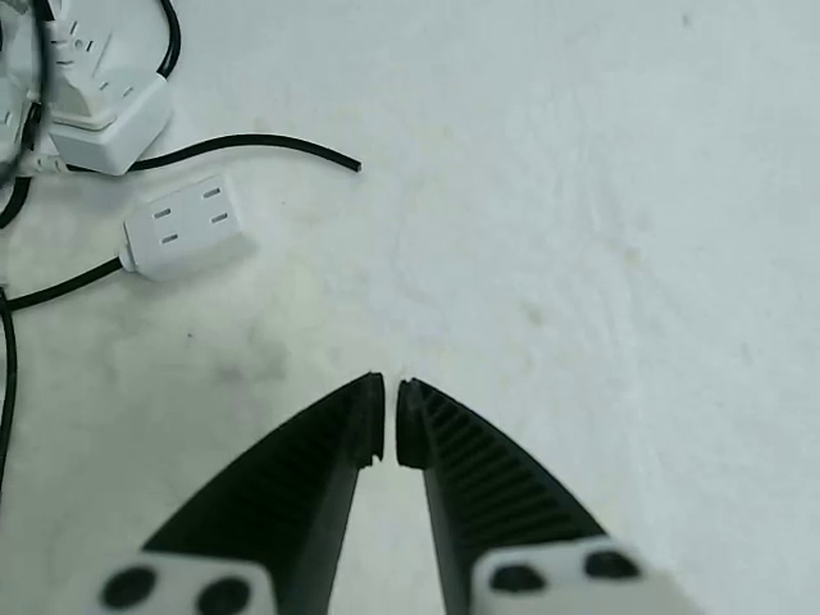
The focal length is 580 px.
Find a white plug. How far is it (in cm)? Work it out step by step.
Pixel: (188, 231)
Edges: (121, 257), (239, 211)
Apparent span = √((239 - 121)² + (257 - 211)²) = 127 px
True span ≈ 5.4 cm
Distance from the camera = focal length × true span / apparent span = 580 × 5.4 / 127 = 24.7 cm
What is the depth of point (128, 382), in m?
0.236
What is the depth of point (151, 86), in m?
0.249
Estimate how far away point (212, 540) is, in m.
0.083
